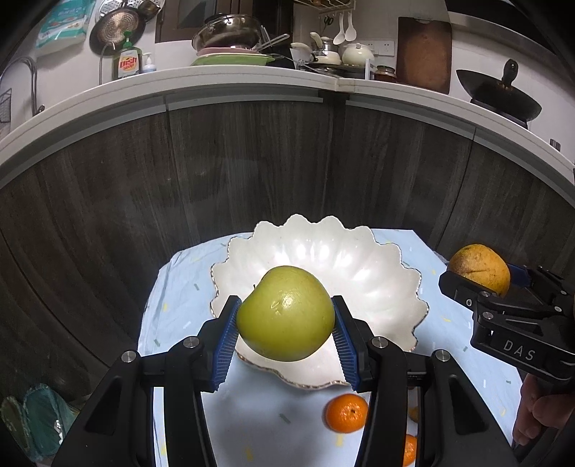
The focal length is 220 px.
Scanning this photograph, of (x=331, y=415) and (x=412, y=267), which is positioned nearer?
(x=331, y=415)

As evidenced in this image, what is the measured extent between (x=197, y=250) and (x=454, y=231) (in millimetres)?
559

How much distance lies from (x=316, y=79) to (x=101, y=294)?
0.677 metres

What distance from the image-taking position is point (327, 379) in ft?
0.589

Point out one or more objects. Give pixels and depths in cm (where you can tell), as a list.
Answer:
- white scalloped bowl (377,273): 32.8 cm
- green apple (285,314): 8.5 cm
- mandarin (346,412): 16.2 cm
- mango (480,267)
- pale blue cloth (179,287): 31.8 cm

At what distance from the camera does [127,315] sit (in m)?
0.403

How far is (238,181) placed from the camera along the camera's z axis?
1.496ft

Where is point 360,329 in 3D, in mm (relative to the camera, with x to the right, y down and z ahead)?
(31, 35, 82)

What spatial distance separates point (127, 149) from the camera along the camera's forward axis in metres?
0.269

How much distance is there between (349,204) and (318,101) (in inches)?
12.08

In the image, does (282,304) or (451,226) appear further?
(451,226)

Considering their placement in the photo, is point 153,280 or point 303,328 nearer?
point 303,328

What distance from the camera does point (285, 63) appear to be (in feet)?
2.478

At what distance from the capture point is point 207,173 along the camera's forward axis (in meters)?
0.398

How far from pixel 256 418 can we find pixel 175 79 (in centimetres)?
47.4

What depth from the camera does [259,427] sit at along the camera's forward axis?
0.563 feet

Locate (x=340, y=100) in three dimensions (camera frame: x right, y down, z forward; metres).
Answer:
(0.149, -0.388, 0.492)

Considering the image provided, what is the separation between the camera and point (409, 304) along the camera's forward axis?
0.252m
